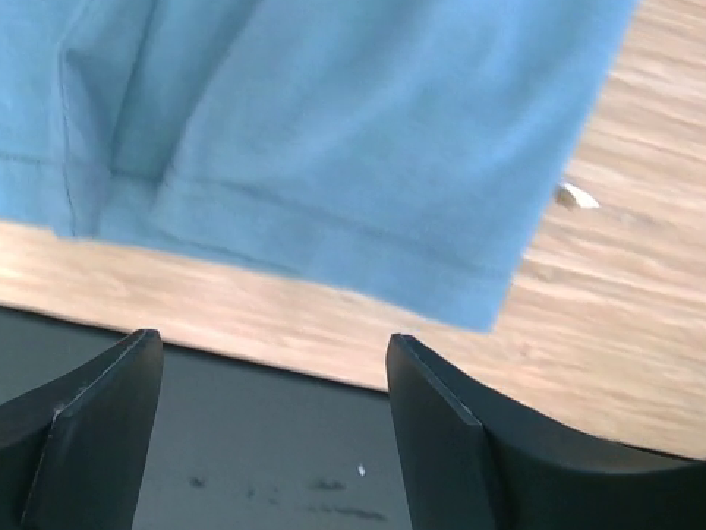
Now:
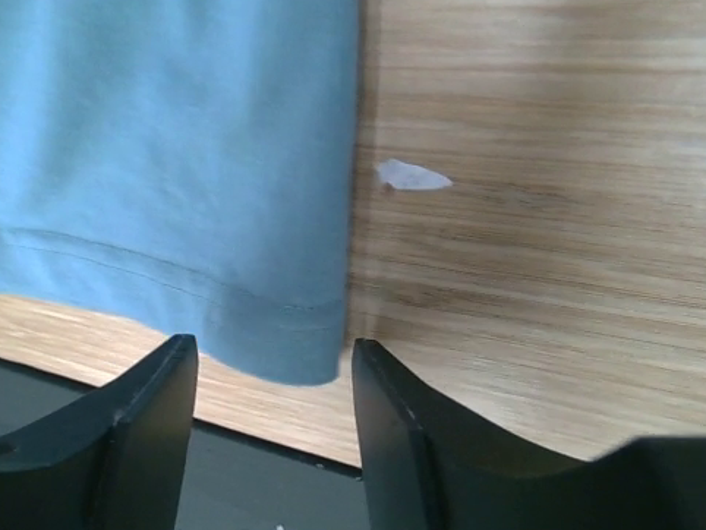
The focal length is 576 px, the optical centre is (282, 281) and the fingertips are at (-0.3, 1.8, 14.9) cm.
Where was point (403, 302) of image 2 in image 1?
[538, 277]
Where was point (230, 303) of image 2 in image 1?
[427, 264]
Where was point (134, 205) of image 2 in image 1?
[364, 183]
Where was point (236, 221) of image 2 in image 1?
[458, 207]
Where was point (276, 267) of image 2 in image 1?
[478, 243]
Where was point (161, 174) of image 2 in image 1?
[407, 165]
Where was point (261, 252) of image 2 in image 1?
[474, 229]
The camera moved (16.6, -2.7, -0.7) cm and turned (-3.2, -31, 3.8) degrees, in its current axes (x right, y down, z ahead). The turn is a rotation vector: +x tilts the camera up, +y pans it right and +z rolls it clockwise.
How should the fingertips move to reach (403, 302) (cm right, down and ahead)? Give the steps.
Same point in image 1: (538, 277)
Lens distortion: small
Without the rotation = (538, 277) rotated by (3.2, 31, -3.8) degrees = (1103, 190)
Disparity in x = 1103 - 403 = 700 px
Pixels from centre = 1103 - 282 = 821 px
Depth = (focal length * move right - pixels from centre * move ahead) / disparity = (576 * 16.6 - 821 * (-0.7)) / 700 = (9561.6 - (-574.7)) / 700 = 10136.3 / 700 = 14.5 cm
Right of the camera = (x - centre x) * depth / focal length = (403 - 282) * 14.5 / 576 = 3.0 cm
Down from the camera = (y - centre y) * depth / focal length = (302 - 281) * 14.5 / 576 = 0.5 cm
From the fingertips = (right, down, depth) - fingertips = (3.0, 0.5, 14.5) - (-0.3, 1.8, 14.9) = (3.3, -1.3, -0.4) cm
Between the fingers? maybe
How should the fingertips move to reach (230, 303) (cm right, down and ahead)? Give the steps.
Same point in image 1: (427, 264)
Lens distortion: small
Without the rotation = (427, 264) rotated by (3.2, 31, -3.8) degrees = (859, 192)
Disparity in x = 859 - 230 = 629 px
Pixels from centre = 859 - 282 = 577 px
Depth = (focal length * move right - pixels from centre * move ahead) / disparity = (576 * 16.6 - 577 * (-0.7)) / 629 = (9561.6 - (-403.9)) / 629 = 9965.5 / 629 = 15.8 cm
Right of the camera = (x - centre x) * depth / focal length = (230 - 282) * 15.8 / 576 = -1.4 cm
Down from the camera = (y - centre y) * depth / focal length = (303 - 281) * 15.8 / 576 = 0.6 cm
From the fingertips = (right, down, depth) - fingertips = (-1.4, 0.6, 15.8) - (-0.3, 1.8, 14.9) = (-1.1, -1.2, 0.9) cm
Between the fingers? maybe
